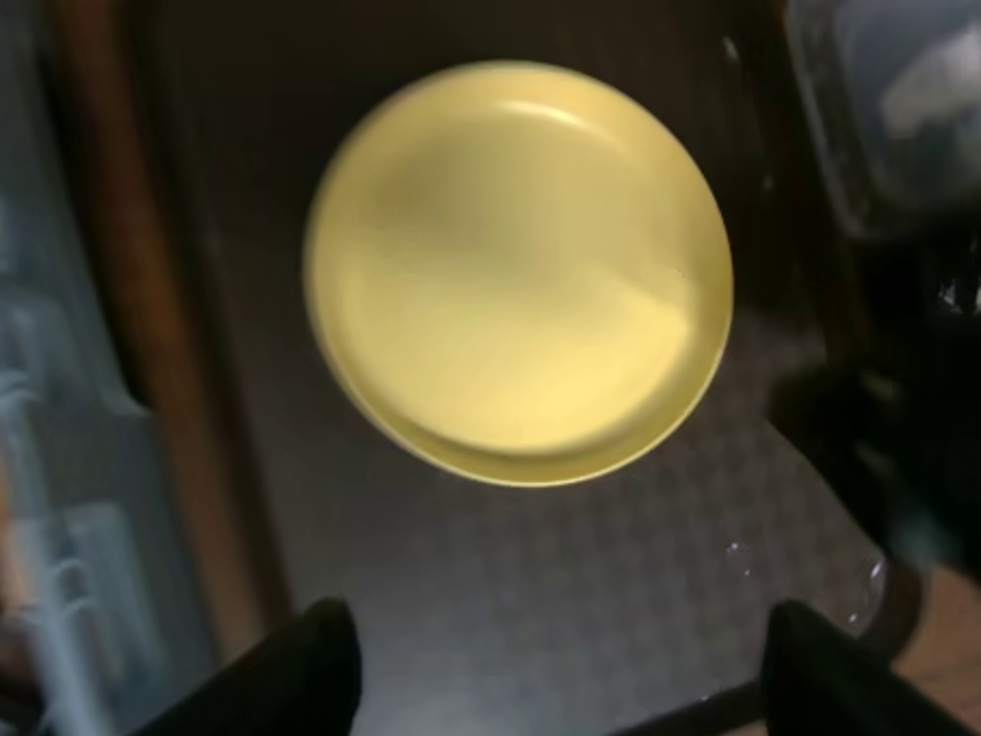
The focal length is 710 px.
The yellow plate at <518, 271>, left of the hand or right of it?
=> Left, judging by the image.
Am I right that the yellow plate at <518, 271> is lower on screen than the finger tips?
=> No.
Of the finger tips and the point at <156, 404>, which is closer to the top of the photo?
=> The point at <156, 404> is nearer the top of the photo than the finger tips.
